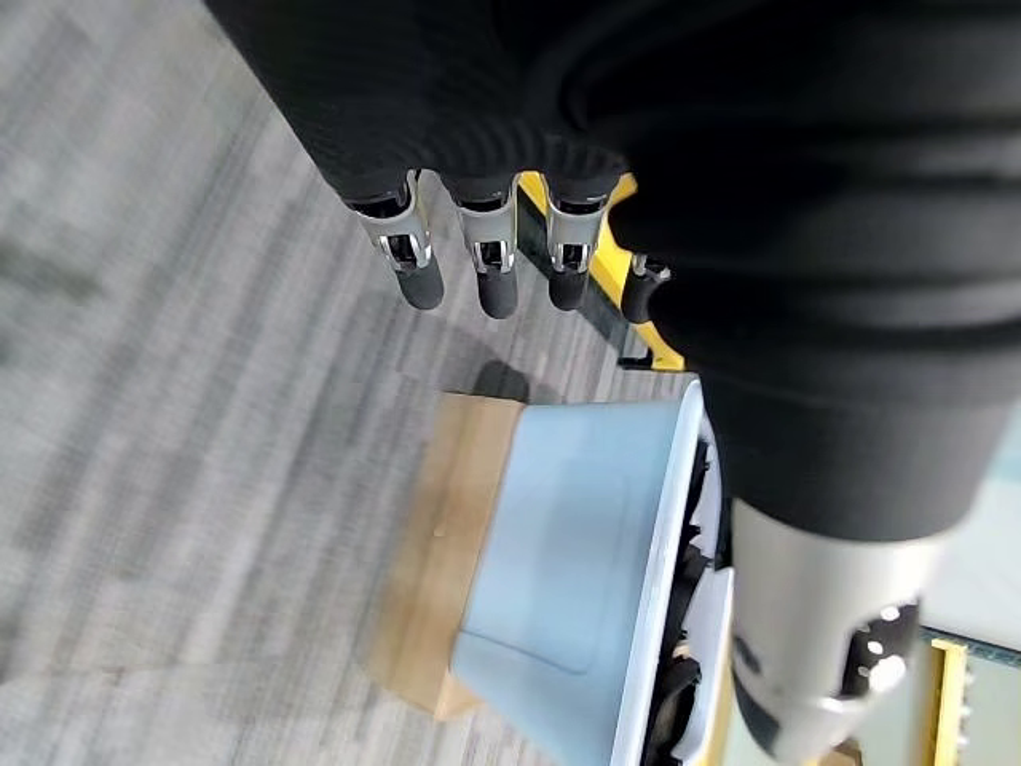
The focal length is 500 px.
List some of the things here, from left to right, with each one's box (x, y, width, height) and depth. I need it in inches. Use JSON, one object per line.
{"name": "cardboard box", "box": [369, 394, 154, 326], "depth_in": 27.0}
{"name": "black item", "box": [396, 257, 47, 53], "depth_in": 6.6}
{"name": "light blue plastic bin", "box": [451, 402, 230, 364], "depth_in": 22.8}
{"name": "black item", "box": [477, 267, 41, 52], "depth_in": 7.3}
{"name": "black item", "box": [549, 270, 40, 41], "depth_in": 7.2}
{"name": "black item", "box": [641, 440, 69, 326], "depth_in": 24.2}

